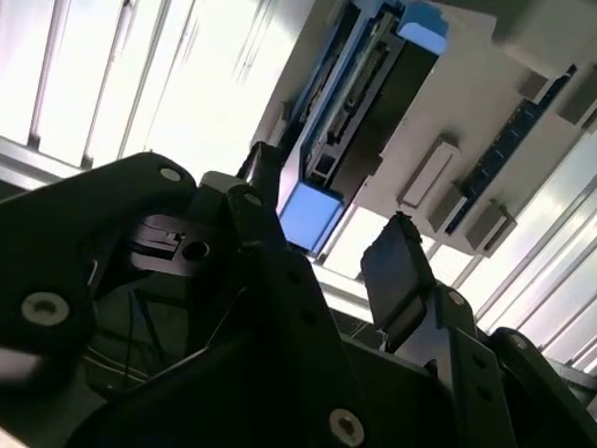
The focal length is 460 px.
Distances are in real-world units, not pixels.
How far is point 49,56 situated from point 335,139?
0.797ft

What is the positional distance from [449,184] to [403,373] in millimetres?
277

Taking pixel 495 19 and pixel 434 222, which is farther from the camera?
pixel 434 222

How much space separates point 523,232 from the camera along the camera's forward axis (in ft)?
1.234

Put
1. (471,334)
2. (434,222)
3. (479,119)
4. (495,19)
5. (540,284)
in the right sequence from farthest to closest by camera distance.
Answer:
(540,284) → (434,222) → (479,119) → (495,19) → (471,334)

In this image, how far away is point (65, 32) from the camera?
304mm

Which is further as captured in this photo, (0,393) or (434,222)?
(434,222)

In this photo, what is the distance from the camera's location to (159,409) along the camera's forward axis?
0.206 ft

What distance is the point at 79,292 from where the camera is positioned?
0.067 m

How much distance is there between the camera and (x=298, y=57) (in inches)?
12.04

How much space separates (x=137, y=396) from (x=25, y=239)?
0.099 ft

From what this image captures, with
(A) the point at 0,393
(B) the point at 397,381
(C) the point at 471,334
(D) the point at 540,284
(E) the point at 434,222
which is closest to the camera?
(A) the point at 0,393

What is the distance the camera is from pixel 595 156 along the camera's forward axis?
343mm

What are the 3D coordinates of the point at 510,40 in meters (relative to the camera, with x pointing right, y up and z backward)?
(0.078, 0.067, -0.168)

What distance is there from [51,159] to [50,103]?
0.043m

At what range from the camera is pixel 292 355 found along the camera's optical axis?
7.1 cm

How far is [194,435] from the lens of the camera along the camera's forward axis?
6.2 centimetres

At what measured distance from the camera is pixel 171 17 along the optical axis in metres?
0.299

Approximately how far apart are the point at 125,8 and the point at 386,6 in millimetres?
200

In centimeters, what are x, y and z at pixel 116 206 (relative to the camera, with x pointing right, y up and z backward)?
(-3.4, 0.3, -8.6)

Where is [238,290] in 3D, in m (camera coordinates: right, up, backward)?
(-0.012, -0.014, -0.095)

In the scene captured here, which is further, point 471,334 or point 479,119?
point 479,119
